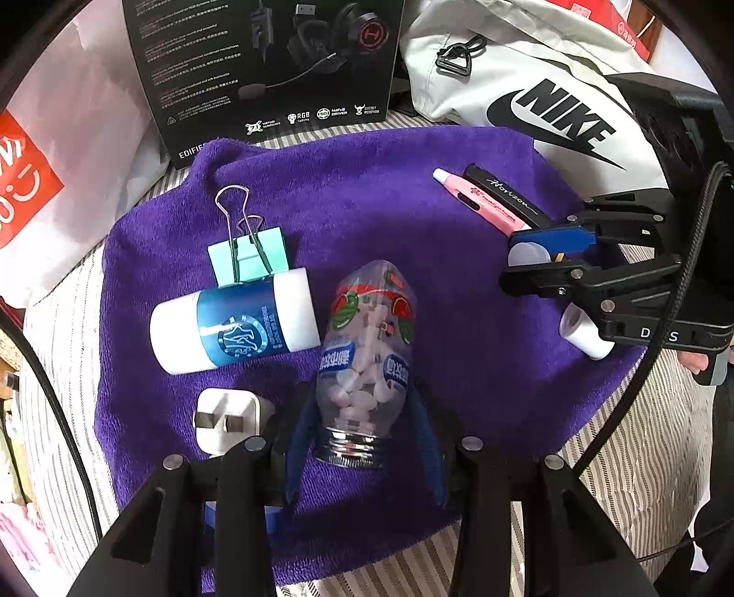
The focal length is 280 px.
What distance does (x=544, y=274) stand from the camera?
12.6 centimetres

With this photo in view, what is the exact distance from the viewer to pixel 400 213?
0.172m

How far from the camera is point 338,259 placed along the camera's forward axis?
15.5cm

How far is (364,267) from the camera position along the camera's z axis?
11.8 centimetres

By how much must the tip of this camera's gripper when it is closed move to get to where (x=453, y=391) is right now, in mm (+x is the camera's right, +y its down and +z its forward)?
(45, 1, 1)

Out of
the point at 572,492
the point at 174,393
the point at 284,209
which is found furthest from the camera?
the point at 284,209

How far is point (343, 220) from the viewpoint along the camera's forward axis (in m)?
0.167

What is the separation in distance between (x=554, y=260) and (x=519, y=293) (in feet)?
0.139

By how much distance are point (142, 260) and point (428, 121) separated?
0.955 ft

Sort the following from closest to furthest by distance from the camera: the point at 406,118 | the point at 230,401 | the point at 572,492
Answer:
the point at 572,492
the point at 230,401
the point at 406,118

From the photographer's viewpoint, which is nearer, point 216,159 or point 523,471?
point 523,471

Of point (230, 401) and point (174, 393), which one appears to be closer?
point (230, 401)

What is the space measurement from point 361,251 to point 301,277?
0.057m

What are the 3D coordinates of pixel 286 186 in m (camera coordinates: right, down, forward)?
(-0.050, -0.086, 0.163)

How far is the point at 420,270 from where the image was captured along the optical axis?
157 millimetres

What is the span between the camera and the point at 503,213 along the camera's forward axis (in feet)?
0.547

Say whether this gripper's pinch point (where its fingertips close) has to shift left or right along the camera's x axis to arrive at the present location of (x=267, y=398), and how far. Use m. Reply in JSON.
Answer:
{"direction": "left", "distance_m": 0.045}

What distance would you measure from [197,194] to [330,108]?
15.0 cm

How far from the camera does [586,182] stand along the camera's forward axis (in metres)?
0.187

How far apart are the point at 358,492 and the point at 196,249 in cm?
16.3

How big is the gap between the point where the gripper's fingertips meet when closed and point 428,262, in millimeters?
83

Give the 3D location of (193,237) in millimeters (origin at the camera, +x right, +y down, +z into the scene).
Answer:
(-105, -51, 147)

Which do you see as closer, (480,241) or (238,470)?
(238,470)

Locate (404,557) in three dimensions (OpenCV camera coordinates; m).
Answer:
(0.020, 0.118, 0.101)

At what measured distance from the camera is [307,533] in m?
0.100

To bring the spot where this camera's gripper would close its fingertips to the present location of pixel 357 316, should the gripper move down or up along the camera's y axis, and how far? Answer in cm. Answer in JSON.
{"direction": "up", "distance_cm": 3.6}

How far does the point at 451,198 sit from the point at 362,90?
0.134 metres
